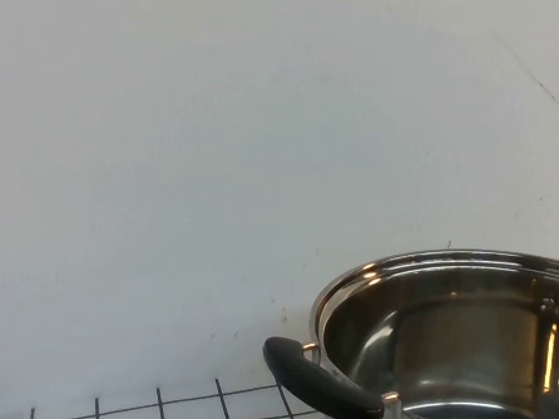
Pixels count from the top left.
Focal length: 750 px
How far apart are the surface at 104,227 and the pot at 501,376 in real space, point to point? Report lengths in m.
0.311 m

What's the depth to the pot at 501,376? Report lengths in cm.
53.9 cm

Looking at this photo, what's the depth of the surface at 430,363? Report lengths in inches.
21.4 in

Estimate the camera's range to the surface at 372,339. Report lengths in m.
0.513 m

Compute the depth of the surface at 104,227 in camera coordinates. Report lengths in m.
0.559 m

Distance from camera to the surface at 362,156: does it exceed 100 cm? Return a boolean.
false

